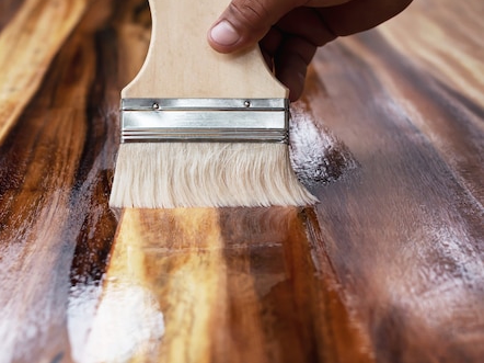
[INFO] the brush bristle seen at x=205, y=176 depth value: 72.8 cm.
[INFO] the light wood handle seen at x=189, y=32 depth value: 76.1 cm.
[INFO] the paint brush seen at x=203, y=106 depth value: 74.3 cm.
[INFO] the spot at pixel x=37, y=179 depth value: 75.9 cm.
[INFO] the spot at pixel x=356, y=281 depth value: 63.2 cm.
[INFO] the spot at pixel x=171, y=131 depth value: 74.3 cm.
